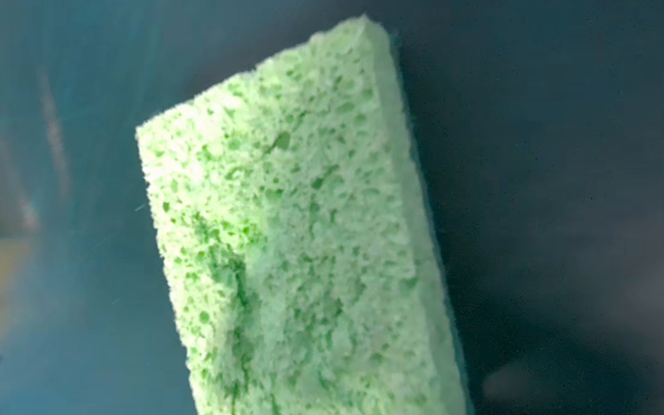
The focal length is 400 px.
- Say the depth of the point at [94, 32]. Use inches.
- About 5.9 inches
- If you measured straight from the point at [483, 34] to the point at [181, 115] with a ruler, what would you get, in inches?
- About 2.9 inches
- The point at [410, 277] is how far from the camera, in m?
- About 0.082 metres
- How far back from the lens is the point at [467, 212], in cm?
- About 9.3 centimetres
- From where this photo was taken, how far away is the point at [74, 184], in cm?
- About 16.7 centimetres
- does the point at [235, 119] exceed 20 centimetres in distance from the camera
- No
